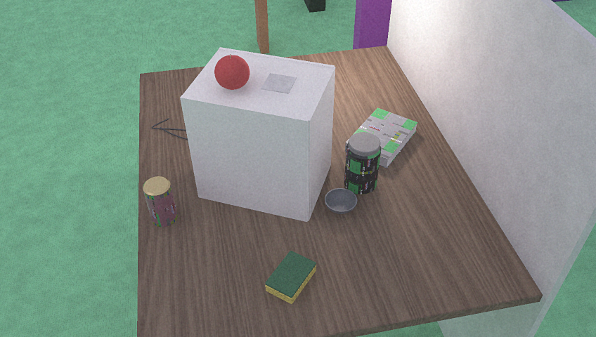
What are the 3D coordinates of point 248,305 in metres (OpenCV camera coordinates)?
(-0.110, 0.303, 1.223)

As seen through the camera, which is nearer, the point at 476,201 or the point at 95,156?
the point at 476,201

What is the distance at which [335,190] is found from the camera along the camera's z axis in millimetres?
1450

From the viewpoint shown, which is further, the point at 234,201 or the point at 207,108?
the point at 234,201

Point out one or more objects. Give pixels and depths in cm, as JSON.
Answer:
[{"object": "can", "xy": [160, 201], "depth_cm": 132.6}, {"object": "tile", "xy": [279, 83], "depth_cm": 128.4}, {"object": "bowl", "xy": [340, 201], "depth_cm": 144.9}, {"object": "sponge", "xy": [290, 276], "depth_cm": 124.1}]

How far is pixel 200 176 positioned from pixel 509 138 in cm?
75.9

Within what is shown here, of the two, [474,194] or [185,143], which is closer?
[474,194]

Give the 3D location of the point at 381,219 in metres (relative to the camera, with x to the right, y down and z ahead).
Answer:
(0.212, 0.130, 1.407)

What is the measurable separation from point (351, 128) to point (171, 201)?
2.001 ft

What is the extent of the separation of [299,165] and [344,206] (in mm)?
225

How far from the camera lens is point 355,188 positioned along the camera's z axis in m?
1.454

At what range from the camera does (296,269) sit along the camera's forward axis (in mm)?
1255

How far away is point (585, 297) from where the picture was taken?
200.7 cm

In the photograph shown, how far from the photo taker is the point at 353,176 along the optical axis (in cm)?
142.9

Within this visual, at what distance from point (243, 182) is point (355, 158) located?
0.941ft

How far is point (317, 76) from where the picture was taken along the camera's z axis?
1309 millimetres

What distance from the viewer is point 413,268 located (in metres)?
1.293

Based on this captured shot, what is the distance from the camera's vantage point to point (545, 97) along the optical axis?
3.724ft
